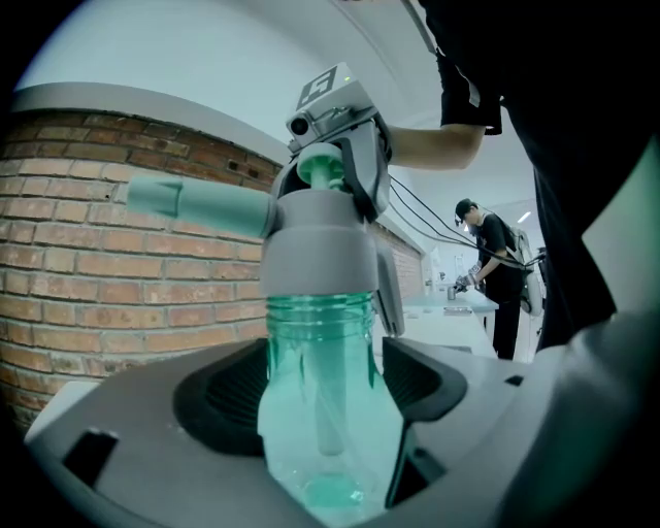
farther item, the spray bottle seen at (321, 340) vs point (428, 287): Point (428, 287)
